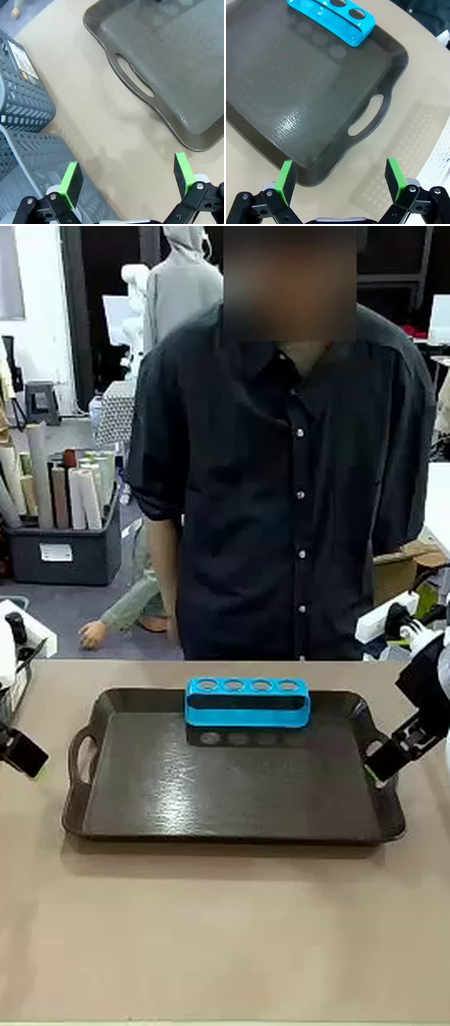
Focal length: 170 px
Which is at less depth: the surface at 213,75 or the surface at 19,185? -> The surface at 213,75
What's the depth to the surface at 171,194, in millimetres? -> 220 mm
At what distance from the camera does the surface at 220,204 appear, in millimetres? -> 75 mm
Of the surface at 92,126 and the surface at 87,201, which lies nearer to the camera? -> The surface at 87,201
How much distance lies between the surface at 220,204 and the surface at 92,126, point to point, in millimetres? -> 210 mm
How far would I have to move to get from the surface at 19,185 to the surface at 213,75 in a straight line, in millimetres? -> 392 mm
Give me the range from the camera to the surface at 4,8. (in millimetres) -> 1690 mm
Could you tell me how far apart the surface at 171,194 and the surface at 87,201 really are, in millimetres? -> 123 mm
